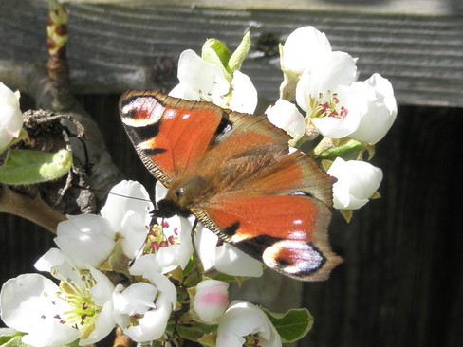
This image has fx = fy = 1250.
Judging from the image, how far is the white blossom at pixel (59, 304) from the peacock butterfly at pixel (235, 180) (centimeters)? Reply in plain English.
5.9 centimetres or so.
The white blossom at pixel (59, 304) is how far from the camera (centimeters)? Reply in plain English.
33.4 centimetres from the camera.
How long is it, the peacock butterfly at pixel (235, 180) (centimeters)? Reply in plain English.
6.9 centimetres, roughly.
